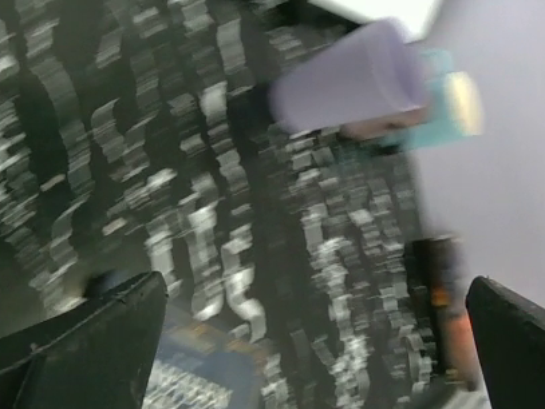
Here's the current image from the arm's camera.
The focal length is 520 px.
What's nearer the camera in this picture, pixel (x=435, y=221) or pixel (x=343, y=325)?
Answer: pixel (x=343, y=325)
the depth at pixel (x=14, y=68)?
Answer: 0.33 m
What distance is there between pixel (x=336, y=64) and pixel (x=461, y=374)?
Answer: 0.45 m
